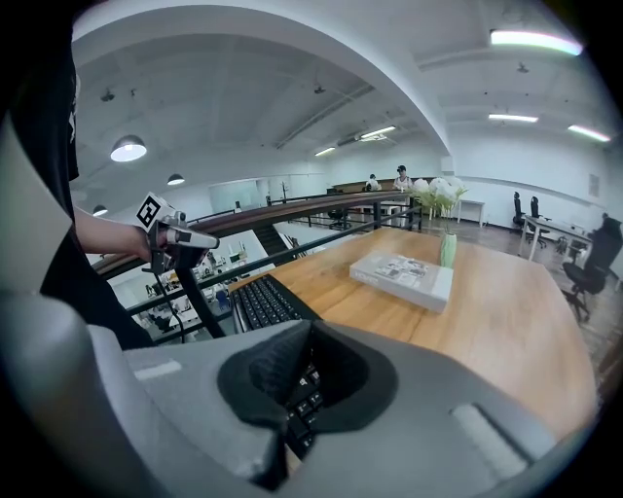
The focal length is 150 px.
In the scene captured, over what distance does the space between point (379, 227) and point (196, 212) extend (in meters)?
5.567

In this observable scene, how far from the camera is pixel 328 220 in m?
4.012

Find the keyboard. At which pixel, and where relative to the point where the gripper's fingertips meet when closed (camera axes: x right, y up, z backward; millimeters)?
(261, 301), offset (-118, -78, -227)

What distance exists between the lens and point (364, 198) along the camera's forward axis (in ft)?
3.126

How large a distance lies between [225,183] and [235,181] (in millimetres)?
352

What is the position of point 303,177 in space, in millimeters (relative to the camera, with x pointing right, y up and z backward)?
(-400, 2881, -5703)

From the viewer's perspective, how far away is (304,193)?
5869 millimetres

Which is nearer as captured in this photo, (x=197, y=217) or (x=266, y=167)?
(x=197, y=217)

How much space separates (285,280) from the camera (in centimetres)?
47.3

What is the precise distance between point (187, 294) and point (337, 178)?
6260mm

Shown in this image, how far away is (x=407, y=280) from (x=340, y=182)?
20.087 feet

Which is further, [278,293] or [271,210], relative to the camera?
[271,210]

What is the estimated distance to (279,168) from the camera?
5346 millimetres

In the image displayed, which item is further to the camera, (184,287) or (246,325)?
(184,287)

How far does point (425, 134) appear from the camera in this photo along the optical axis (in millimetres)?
3472

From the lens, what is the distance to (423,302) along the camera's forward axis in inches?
11.00

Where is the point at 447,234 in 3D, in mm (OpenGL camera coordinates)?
(418, 39, -362)

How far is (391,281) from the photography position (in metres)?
0.341
